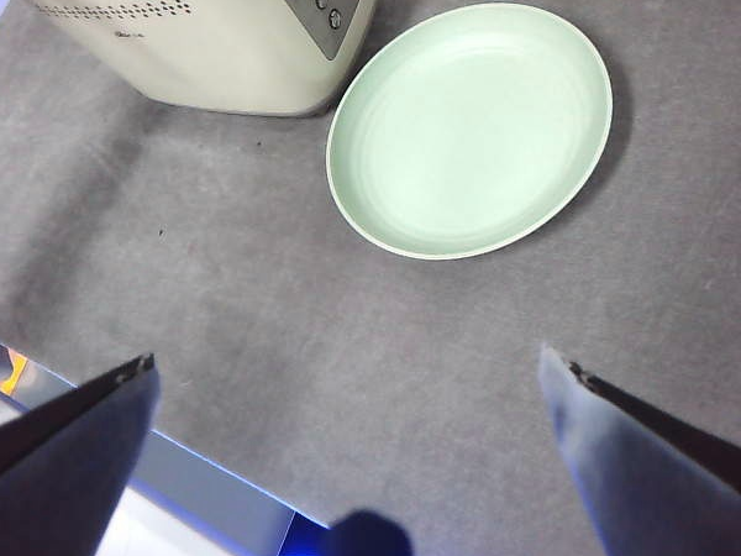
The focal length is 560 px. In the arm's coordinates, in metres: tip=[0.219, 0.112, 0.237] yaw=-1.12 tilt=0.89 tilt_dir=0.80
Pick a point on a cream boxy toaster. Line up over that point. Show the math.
Cream boxy toaster: at (235, 40)
Spot straight below the gripper: (505, 464)
Offset right in the image ≈ -0.133 m
Offset up in the image ≈ 0.265 m
Image right, in the arm's axes = (cos(yaw), sin(yaw)) = (cos(-1.12), sin(-1.12)) = (0.436, -0.900)
Image up, in the arm's axes = (-sin(yaw), cos(yaw)) = (0.900, 0.436)
Move = offset right × image right + offset up × image up = -0.133 × (0.436, -0.900) + 0.265 × (0.900, 0.436) = (0.181, 0.235) m
New position = tip + move = (0.219, 0.112) + (0.181, 0.235) = (0.400, 0.347) m
Length of the move = √(0.181² + 0.235²) = 0.297 m
Lined up to begin with (within 0.02 m)? 0.297 ≥ 0.02, so no
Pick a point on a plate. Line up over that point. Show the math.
Plate: at (471, 130)
Spot straight below the gripper: (505, 464)
Offset right in the image ≈ 0.005 m (as if seen from straight overhead; perspective puts the point's pixel left of the landing spot)
Offset up in the image ≈ 0.215 m
Image right, in the arm's axes = (cos(yaw), sin(yaw)) = (cos(-1.12), sin(-1.12)) = (0.436, -0.900)
Image up, in the arm's axes = (-sin(yaw), cos(yaw)) = (0.900, 0.436)
Move = offset right × image right + offset up × image up = 0.005 × (0.436, -0.900) + 0.215 × (0.900, 0.436) = (0.196, 0.089) m
New position = tip + move = (0.219, 0.112) + (0.196, 0.089) = (0.415, 0.201) m
Length of the move = √(0.196² + 0.089²) = 0.215 m
Lined up to begin with (within 0.02 m)? 0.215 ≥ 0.02, so no
